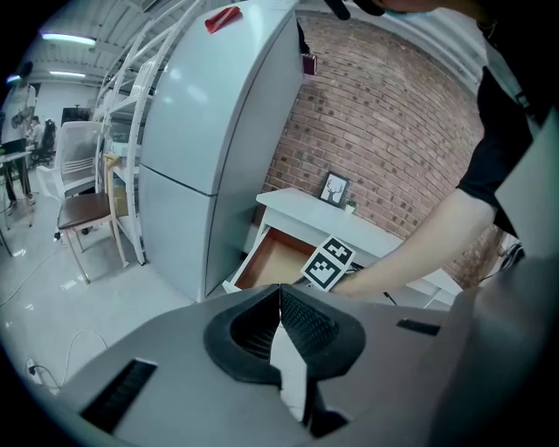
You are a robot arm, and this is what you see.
Depth check: is the spot at [300, 309] in front of the spot at [371, 182] from the camera's point of view? Write 1 for yes and 0 for no.
1

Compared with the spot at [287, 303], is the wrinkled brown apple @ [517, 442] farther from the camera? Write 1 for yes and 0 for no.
not found

